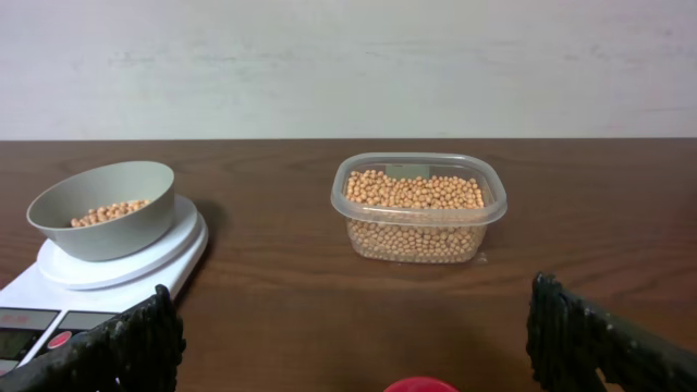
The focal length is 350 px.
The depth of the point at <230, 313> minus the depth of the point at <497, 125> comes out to -28.2 cm.
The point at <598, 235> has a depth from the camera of 37.3 cm.
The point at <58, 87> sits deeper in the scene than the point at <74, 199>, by 26.8 cm.
